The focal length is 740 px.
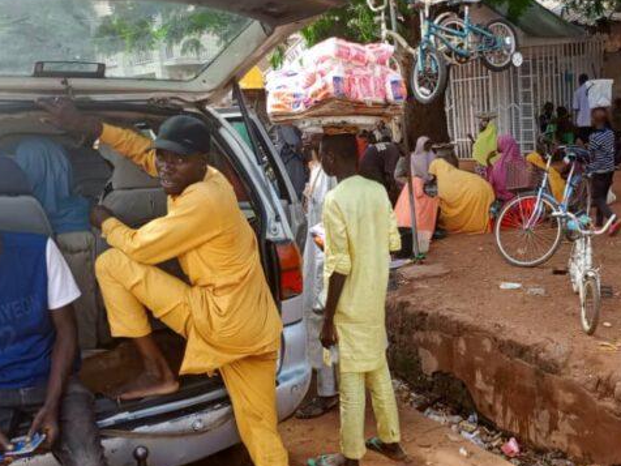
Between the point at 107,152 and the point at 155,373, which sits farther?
the point at 107,152

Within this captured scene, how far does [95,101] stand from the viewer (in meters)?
3.35

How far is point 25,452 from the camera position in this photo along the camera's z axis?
2.51m

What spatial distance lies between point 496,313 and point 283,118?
238 centimetres

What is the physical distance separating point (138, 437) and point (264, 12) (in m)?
1.72

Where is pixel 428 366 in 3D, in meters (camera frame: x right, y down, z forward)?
(0.84, 0.95, 5.19)

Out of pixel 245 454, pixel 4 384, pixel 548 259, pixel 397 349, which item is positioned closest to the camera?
pixel 4 384

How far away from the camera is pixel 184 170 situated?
273cm

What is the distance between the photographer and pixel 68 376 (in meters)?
2.73

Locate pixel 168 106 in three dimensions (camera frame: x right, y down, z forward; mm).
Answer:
(-653, -588, 3488)

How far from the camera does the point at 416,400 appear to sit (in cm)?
509

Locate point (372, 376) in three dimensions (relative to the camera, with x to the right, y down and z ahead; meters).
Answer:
(0.31, 0.71, 3.63)

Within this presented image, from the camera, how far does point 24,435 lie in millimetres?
2631

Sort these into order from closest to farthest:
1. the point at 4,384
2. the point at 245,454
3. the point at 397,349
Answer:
the point at 4,384
the point at 245,454
the point at 397,349

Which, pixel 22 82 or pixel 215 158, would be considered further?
pixel 215 158

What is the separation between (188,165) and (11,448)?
1.11 metres

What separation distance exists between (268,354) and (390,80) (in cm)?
378

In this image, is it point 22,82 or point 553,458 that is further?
point 553,458

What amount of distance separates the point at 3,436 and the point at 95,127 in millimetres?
1344

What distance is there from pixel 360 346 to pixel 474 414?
1.63m

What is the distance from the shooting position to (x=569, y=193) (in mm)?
6485

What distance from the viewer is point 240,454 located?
3723 millimetres

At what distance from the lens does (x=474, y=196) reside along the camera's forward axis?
8480 millimetres
